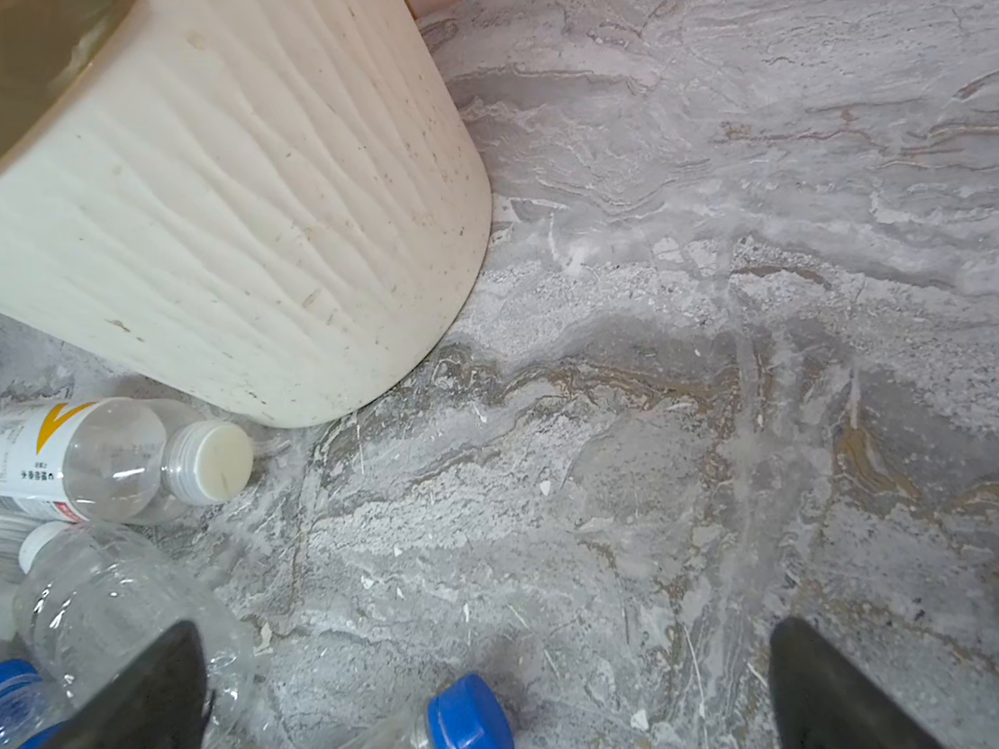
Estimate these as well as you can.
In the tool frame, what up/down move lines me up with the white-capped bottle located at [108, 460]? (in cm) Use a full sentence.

The up/down move of the end effector in its own frame that lines it up with the white-capped bottle located at [108, 460] is 12cm down.

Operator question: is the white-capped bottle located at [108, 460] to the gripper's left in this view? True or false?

True

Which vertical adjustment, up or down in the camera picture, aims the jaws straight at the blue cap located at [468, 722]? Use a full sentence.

Per the wrist feed, pointing the jaws at the blue cap located at [468, 722] needs a move down.

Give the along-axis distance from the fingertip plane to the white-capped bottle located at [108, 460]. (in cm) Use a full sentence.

Projected onto the approach axis, the distance from the fingertips to the white-capped bottle located at [108, 460] comes to 19cm.

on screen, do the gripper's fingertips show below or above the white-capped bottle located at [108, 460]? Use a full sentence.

In the 2D image, the gripper's fingertips are below the white-capped bottle located at [108, 460].

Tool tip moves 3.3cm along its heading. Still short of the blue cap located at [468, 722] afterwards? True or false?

True

